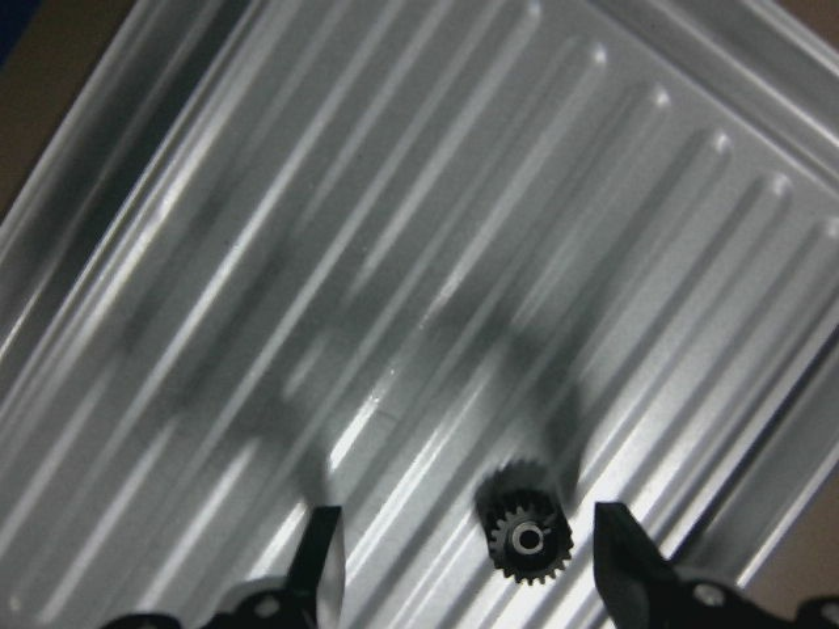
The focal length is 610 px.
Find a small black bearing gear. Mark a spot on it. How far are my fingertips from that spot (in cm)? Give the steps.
Where the fingertips would meet: pixel (467, 534), depth ~ 16.0 cm
Small black bearing gear: pixel (528, 531), depth ~ 15.5 cm
Ahead = object depth - fingertip depth = 15.5 - 16.0 = -0.5 cm
Right of the fingertips ~ 1.5 cm
Down from the fingertips ~ -0.3 cm
Straight-line distance = sqrt(ahead**2 + right**2 + down**2) = sqrt((-0.5)**2 + 1.5**2 + (-0.3)**2) = 1.6 cm
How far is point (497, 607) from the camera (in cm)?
16.6
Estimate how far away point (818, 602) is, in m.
0.104
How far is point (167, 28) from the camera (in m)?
0.144
